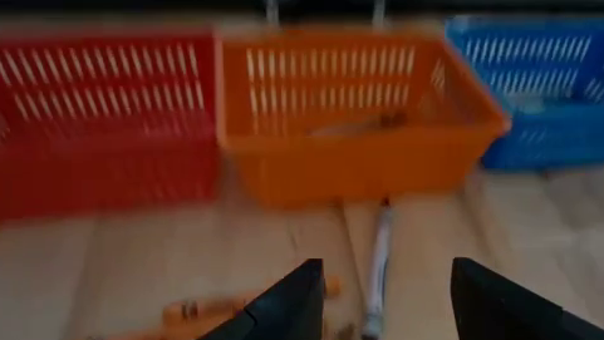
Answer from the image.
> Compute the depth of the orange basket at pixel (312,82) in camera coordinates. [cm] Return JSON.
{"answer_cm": 28.5}
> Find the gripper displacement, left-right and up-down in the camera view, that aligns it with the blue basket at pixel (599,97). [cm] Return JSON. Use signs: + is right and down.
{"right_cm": 19.6, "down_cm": -2.2}
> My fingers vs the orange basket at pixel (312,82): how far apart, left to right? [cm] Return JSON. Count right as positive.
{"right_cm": -3.6}
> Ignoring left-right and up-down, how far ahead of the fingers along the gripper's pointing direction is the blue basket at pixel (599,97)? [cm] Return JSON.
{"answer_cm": 24.7}
